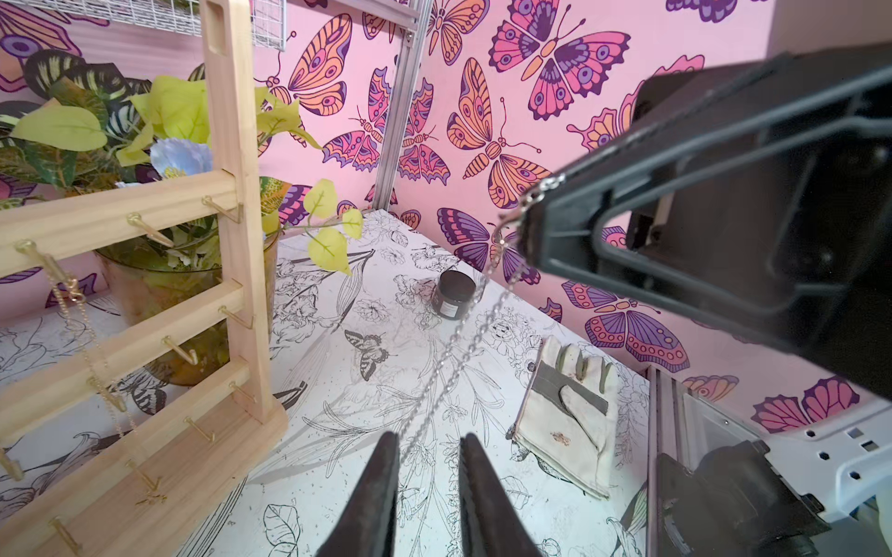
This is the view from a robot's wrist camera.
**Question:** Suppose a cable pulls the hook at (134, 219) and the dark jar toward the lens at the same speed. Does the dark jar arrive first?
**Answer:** No

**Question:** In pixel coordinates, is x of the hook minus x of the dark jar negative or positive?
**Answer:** Negative

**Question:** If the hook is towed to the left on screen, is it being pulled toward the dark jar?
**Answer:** No

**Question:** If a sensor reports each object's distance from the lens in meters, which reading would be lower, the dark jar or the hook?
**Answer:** The hook

